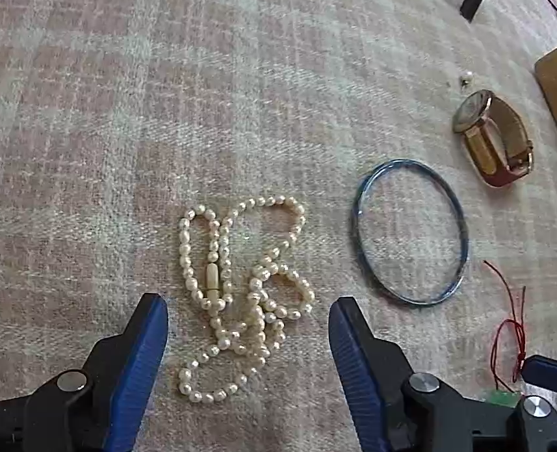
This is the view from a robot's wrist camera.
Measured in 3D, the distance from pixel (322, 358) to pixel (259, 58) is five inches.
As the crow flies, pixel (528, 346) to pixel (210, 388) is seven inches.
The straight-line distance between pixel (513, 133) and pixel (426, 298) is five inches.
